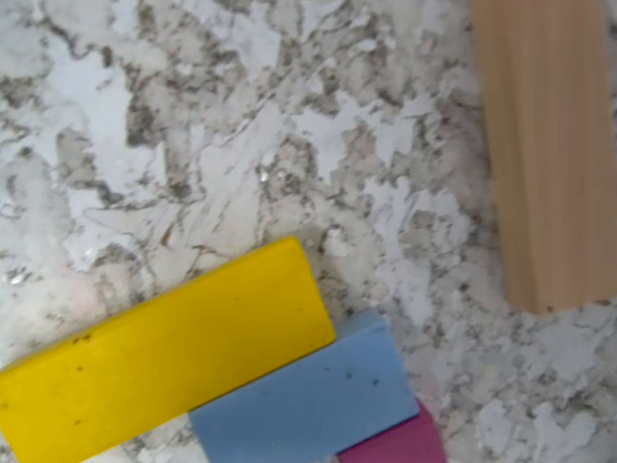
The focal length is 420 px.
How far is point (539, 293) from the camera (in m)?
0.122
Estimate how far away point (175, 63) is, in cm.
11.7
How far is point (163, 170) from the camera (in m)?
0.120
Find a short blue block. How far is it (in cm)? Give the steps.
Location: (322, 404)
Edge pixels: (206, 453), (400, 358)
Size in pixels = √((400 − 206)² + (453 − 358)²) = 216 px
Real size ≈ 6.0 cm
Depth = focal length × real size ÷ size in pixels = 420 × 6.0 ÷ 216 = 11.7 cm
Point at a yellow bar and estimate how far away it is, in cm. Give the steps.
Location: (125, 375)
Edge pixels: (3, 432), (316, 287)
Size in pixels = √((316 − 3)² + (432 − 287)²) = 345 px
Real size ≈ 9.0 cm
Depth = focal length × real size ÷ size in pixels = 420 × 9.0 ÷ 345 = 11.0 cm
